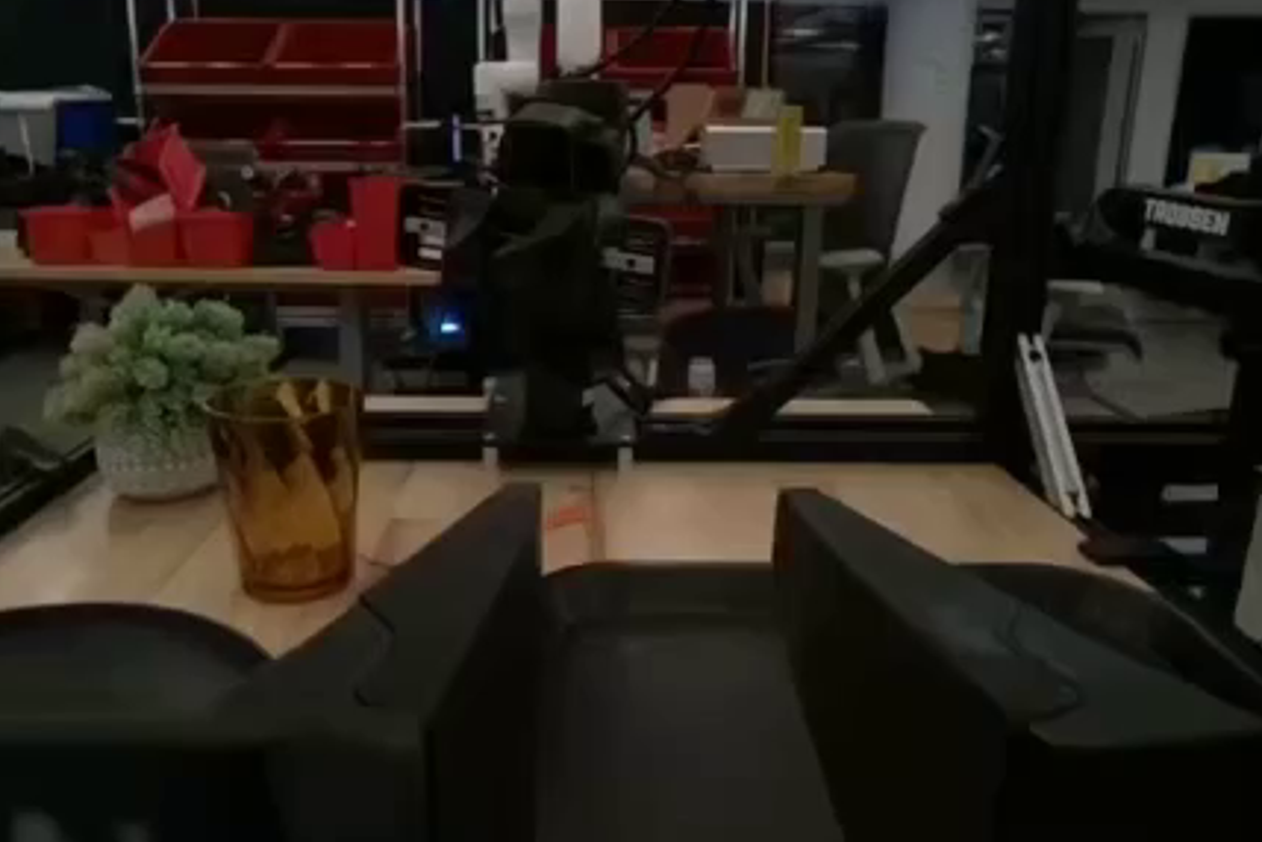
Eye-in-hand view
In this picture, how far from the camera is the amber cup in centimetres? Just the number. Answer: 51.4
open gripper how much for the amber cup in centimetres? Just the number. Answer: 7.4
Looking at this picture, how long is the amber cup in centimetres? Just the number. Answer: 12.7
